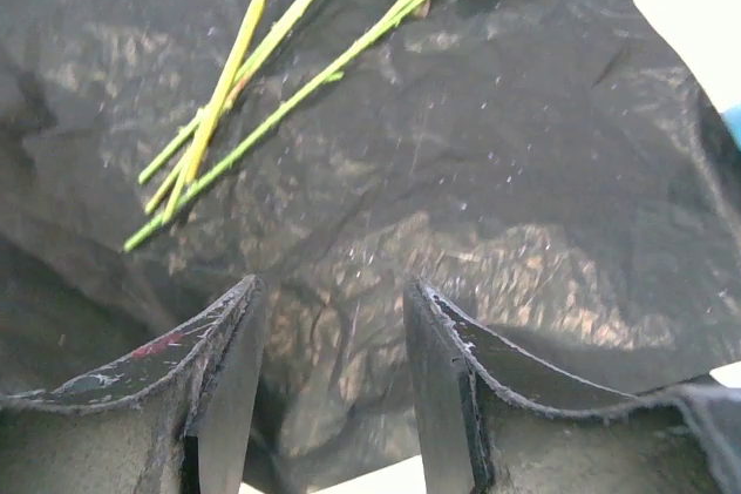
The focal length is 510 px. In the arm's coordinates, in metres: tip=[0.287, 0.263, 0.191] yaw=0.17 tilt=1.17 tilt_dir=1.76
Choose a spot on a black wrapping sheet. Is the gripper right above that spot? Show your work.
Black wrapping sheet: pixel (514, 166)
Spot straight below the gripper: (350, 332)
Offset right in the picture ≈ 0.110 m
Offset up in the picture ≈ 0.106 m
Picture right, in the arm's axes = (cos(yaw), sin(yaw)) = (cos(0.17), sin(0.17)) = (0.986, 0.169)
Picture up, in the arm's axes = (-sin(yaw), cos(yaw)) = (-0.169, 0.986)
Move = offset right · picture right + offset up · picture up = 0.110 · (0.986, 0.169) + 0.106 · (-0.169, 0.986) = (0.091, 0.123) m
Goal = tip + move = (0.287, 0.263) + (0.091, 0.123) = (0.378, 0.386) m
Length of the move = √(0.091² + 0.123²) = 0.153 m
Lined up (within 0.02 m)? 0.153 ≥ 0.02, so no
